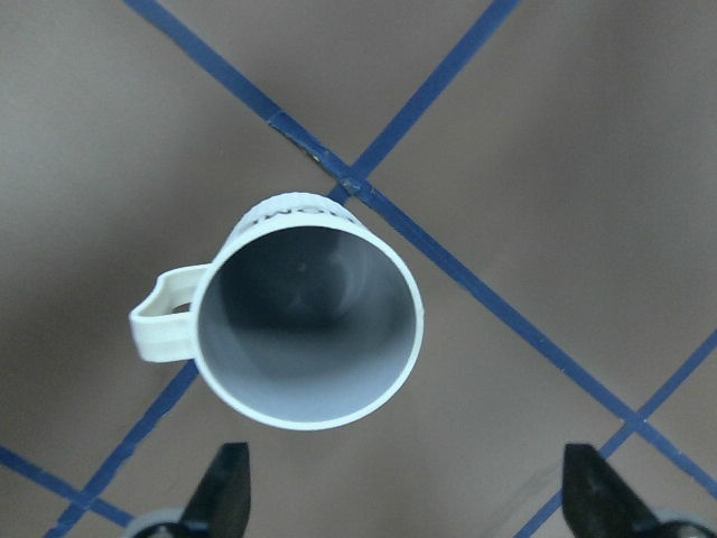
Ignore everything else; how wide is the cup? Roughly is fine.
8cm.
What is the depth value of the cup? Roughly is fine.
28cm.
